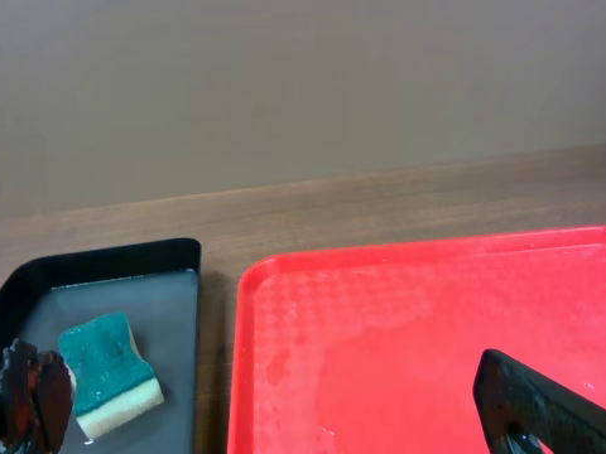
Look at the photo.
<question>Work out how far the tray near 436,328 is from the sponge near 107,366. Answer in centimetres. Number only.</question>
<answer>25.6</answer>
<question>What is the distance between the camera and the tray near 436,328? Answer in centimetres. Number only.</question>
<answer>34.4</answer>
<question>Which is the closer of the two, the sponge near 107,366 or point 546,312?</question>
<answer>sponge near 107,366</answer>
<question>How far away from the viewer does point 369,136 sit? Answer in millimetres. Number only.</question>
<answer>620</answer>
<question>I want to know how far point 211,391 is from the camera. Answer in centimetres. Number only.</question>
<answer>29.6</answer>
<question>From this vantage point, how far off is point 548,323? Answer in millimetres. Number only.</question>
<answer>344</answer>
